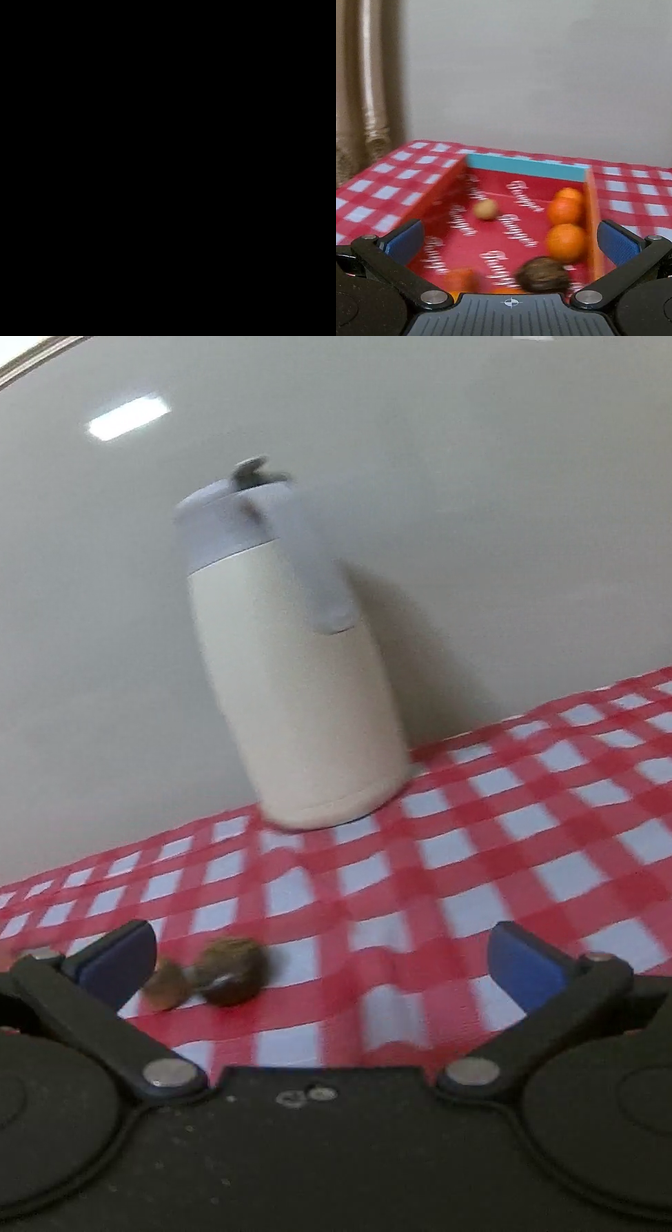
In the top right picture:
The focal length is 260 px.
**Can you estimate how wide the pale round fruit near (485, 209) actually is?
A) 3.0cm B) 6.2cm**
A

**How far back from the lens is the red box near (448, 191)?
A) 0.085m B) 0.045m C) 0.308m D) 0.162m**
C

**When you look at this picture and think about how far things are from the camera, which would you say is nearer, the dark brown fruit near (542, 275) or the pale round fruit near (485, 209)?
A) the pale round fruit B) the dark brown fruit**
B

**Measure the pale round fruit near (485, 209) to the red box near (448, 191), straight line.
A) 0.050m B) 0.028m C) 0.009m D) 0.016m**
A

